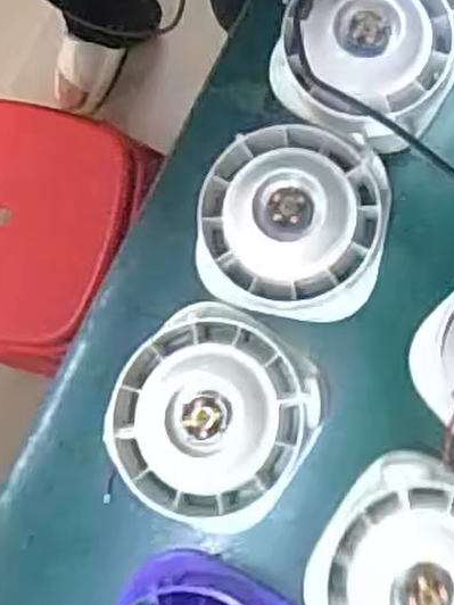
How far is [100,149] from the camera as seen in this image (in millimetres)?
973

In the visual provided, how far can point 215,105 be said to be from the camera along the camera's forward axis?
0.658m

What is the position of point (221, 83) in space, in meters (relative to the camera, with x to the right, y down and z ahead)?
(-0.006, -0.173, 0.656)

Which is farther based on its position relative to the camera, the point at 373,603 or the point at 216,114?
the point at 216,114

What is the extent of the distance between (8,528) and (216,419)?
176 millimetres

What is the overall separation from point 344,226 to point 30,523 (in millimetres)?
302

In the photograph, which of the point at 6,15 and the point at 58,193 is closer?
the point at 58,193

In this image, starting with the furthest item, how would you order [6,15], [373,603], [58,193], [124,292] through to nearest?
[6,15] → [58,193] → [124,292] → [373,603]

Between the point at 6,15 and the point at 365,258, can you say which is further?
the point at 6,15

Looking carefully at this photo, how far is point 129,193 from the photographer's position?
0.978 metres

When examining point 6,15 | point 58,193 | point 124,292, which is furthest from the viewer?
point 6,15

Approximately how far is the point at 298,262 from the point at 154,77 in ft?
2.879

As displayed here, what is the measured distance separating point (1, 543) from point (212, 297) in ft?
0.715

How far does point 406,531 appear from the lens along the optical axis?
569mm

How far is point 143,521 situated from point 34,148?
18.72 inches

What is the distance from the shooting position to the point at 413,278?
0.643 metres

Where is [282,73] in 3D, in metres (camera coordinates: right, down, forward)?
(0.043, -0.180, 0.646)

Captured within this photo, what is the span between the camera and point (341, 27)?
588 millimetres

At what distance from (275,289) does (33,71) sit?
37.98 inches

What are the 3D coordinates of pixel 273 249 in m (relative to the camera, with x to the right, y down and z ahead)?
(0.032, -0.037, 0.586)

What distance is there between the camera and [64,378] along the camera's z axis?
0.622 m

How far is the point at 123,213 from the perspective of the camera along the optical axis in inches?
38.51

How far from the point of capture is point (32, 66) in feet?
4.616
